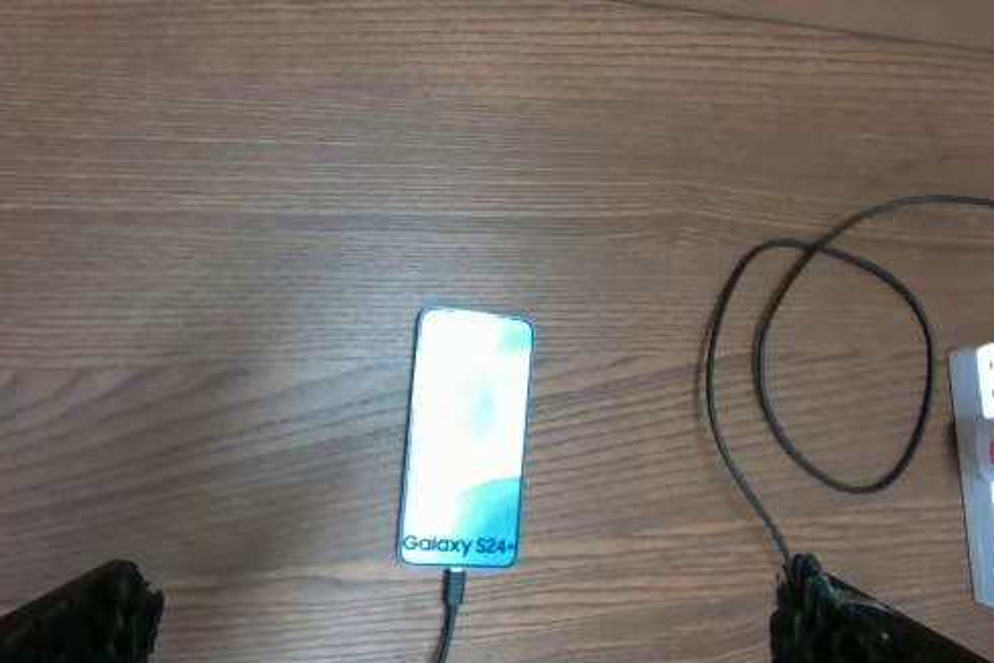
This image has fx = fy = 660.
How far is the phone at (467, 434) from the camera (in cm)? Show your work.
Actual span ≈ 15.7 cm
Edges: (457, 565), (478, 313)
Span in the image = √((478 − 457)² + (565 − 313)²) = 253 px
Depth = focal length × actual span ÷ span in the image = 660 × 15.7 ÷ 253 = 41.0 cm
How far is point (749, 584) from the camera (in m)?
0.469
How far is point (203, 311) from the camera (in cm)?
38.3
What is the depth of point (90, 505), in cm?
36.0
